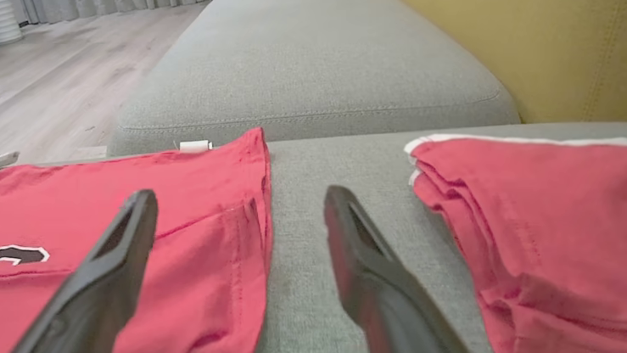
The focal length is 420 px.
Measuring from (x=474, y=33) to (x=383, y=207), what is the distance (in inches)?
21.75

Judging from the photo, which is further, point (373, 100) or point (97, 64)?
point (97, 64)

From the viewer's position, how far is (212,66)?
0.62 m

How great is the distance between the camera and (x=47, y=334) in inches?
2.41

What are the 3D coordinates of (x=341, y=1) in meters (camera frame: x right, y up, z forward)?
(0.061, 0.391, 0.948)

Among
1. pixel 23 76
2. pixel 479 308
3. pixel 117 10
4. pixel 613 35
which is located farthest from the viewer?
pixel 117 10

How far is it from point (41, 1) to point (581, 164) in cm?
415.7

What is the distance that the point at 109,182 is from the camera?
1.051 ft

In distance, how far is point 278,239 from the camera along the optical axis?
9.90 inches

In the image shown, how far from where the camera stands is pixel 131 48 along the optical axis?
7.271ft

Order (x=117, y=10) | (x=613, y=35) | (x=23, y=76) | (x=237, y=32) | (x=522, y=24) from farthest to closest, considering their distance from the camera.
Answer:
(x=117, y=10), (x=23, y=76), (x=237, y=32), (x=522, y=24), (x=613, y=35)

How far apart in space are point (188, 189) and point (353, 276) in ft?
0.77

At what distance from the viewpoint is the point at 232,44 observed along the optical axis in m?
0.71

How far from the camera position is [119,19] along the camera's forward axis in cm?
307.3

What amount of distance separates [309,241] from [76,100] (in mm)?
1668

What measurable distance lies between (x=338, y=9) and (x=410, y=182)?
26.55 inches

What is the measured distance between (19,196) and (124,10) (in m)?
3.65

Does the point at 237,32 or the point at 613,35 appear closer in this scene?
the point at 613,35

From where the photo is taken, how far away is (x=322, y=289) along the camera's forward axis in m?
0.22

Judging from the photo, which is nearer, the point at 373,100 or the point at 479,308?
the point at 479,308

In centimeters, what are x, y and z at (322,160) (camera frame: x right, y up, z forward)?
(0.7, 1.3, 34.7)

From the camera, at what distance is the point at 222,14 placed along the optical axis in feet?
3.17

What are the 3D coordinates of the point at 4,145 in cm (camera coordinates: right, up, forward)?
(-104.1, 10.4, 124.9)
